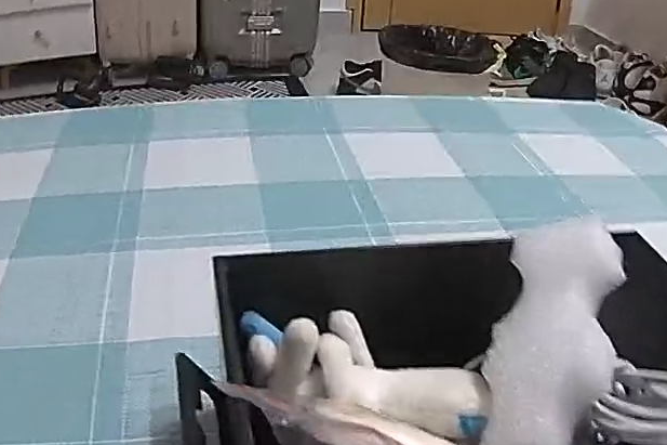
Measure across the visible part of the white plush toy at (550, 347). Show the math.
Actual size ≈ 4.2 cm
Edge pixels: (493, 333), (615, 364)
Size in the image = √((615 - 493)² + (364 - 333)²) = 126 px
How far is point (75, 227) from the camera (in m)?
0.363
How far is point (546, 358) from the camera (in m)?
0.201
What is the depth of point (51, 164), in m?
0.427
